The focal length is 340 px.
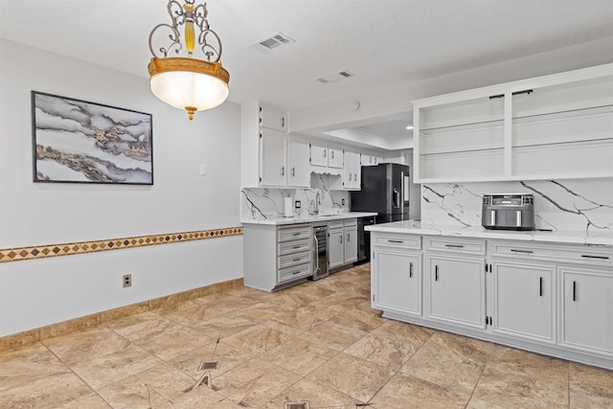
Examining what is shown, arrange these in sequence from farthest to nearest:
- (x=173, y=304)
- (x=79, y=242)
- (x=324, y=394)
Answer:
1. (x=173, y=304)
2. (x=79, y=242)
3. (x=324, y=394)

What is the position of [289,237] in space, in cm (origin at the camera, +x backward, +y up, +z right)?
(-442, -42, -22)

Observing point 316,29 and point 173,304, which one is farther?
point 173,304

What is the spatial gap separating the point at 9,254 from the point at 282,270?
2644 mm

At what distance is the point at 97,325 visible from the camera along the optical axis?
317 cm

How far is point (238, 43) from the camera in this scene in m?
2.73

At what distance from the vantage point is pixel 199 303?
152 inches

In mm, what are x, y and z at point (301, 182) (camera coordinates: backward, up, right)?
(-5148, 330, -79)

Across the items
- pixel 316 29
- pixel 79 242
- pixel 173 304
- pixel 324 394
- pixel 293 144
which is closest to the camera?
pixel 324 394

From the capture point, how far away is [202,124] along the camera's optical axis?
409 centimetres

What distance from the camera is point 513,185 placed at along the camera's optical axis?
316cm

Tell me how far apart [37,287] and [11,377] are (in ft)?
2.57

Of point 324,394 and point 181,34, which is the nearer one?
point 324,394

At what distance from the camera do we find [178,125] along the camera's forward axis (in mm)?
3844

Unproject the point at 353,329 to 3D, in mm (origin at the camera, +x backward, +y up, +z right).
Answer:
(-3051, -1115, 421)

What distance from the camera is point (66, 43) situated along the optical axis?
2746mm

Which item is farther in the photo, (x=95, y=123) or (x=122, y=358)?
(x=95, y=123)

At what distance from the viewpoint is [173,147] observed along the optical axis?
3.80 m

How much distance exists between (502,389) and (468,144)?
220 centimetres

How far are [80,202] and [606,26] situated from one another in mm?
4437

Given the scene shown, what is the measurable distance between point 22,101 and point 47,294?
1596mm

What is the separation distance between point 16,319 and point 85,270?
0.59 meters

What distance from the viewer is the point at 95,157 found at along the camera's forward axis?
315 centimetres
